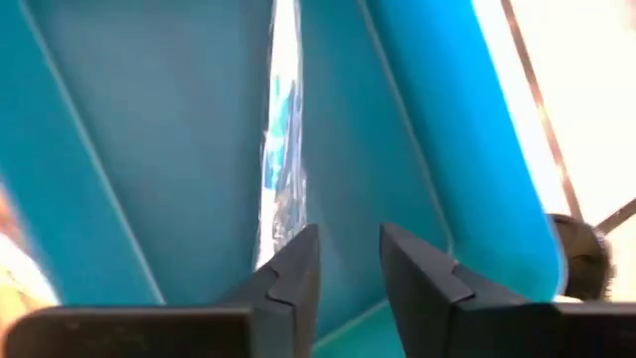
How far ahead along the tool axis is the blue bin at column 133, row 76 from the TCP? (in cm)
6.4 centimeters ahead.
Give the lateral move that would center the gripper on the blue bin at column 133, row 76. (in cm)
Looks like 10.1 centimeters left.
